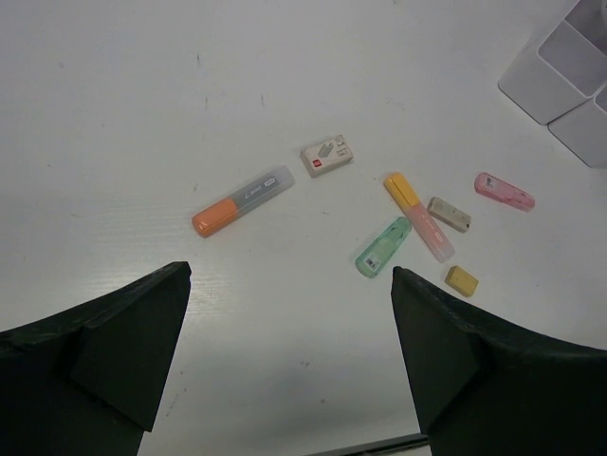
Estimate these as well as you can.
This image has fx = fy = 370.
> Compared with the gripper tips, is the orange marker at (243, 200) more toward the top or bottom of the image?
top
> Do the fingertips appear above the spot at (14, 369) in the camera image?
yes
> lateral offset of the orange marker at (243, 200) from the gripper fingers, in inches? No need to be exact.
2 to the left
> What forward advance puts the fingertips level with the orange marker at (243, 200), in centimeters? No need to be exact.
19
